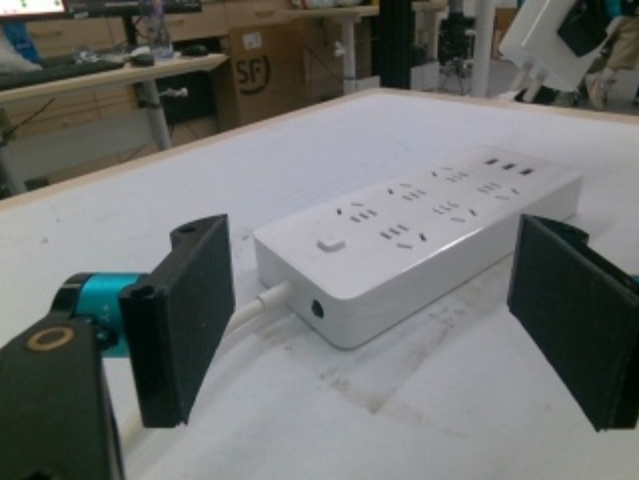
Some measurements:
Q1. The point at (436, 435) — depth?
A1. Around 158 millimeters.

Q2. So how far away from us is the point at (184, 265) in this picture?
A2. Approximately 81 millimeters.

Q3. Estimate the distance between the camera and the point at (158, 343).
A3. Estimated at 72 millimeters.

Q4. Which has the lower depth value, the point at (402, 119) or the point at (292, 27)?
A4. Should be the point at (402, 119).

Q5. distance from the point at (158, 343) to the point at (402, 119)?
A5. I'd say 509 millimeters.

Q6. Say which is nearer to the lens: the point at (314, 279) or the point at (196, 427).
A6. The point at (196, 427) is closest.

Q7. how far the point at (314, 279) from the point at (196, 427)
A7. I'd say 77 millimeters.

